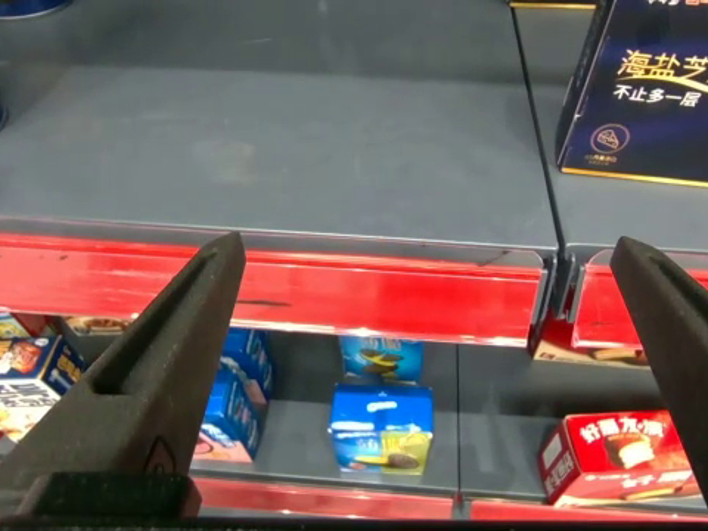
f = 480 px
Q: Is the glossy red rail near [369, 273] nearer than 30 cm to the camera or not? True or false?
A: True.
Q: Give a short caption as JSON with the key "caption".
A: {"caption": "Gripper jaws in front of grey store shelves with red edges and packaged snacks"}
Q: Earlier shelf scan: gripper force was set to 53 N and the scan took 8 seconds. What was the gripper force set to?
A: The gripper force was set to 53 N.
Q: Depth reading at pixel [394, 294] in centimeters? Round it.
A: 22 cm.
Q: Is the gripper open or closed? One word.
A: Open
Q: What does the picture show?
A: Two dark gripper jaws face grey shelves with red front strips, holding colourful boxes and packets of snacks.
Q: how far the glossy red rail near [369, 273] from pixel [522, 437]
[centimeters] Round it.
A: 46 cm.
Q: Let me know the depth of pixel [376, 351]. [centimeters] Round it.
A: 58 cm.
